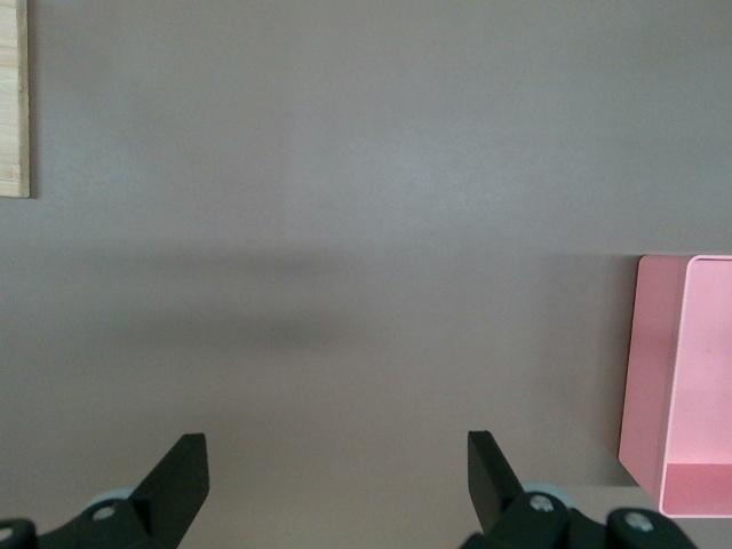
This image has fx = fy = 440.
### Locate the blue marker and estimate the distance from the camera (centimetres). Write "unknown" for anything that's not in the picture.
unknown

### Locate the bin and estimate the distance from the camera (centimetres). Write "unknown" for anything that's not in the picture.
<674, 378>, 51 cm

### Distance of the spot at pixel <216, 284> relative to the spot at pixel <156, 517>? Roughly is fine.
49 cm.

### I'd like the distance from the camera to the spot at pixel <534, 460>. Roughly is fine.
62 cm.

